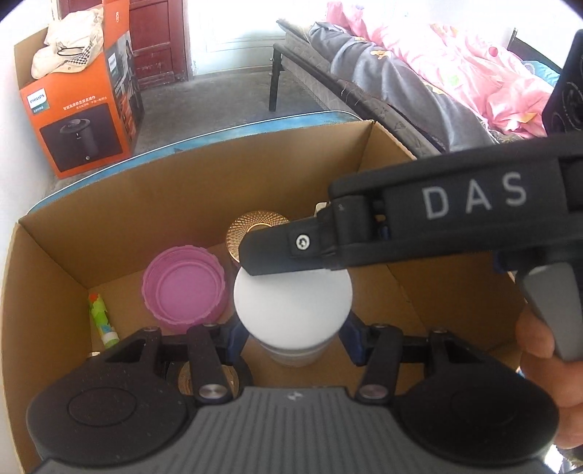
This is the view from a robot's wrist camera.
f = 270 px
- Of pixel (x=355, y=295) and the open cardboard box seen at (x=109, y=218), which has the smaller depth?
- The open cardboard box seen at (x=109, y=218).
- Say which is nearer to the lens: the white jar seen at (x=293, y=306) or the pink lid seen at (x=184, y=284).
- The white jar.
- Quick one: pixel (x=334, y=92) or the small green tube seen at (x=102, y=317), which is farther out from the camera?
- Pixel (x=334, y=92).
